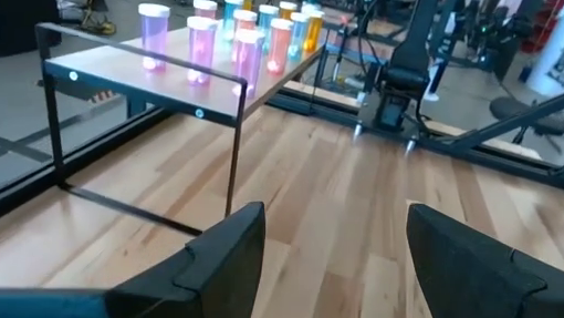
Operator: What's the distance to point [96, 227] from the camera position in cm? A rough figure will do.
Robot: 38 centimetres
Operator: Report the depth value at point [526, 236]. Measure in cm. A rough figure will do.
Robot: 49 centimetres
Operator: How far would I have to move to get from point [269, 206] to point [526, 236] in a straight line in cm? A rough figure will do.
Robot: 38 centimetres
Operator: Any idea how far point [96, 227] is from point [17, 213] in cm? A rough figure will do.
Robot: 8 centimetres
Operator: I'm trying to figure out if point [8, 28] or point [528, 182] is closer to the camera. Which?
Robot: point [528, 182]
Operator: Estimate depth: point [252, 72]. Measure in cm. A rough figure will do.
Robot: 35 centimetres
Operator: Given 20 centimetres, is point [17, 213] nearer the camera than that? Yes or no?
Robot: no
